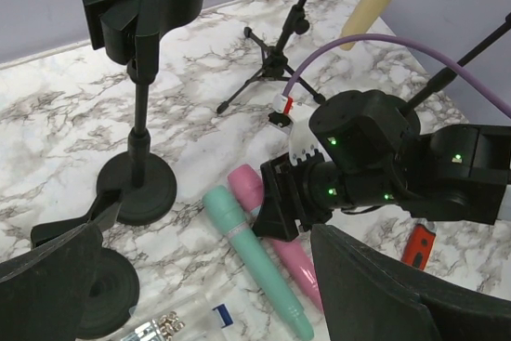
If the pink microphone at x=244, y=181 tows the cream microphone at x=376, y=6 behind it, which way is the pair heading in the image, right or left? left
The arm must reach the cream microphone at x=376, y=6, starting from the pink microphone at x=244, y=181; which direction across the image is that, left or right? right
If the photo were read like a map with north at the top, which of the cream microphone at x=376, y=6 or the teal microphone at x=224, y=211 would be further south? the teal microphone
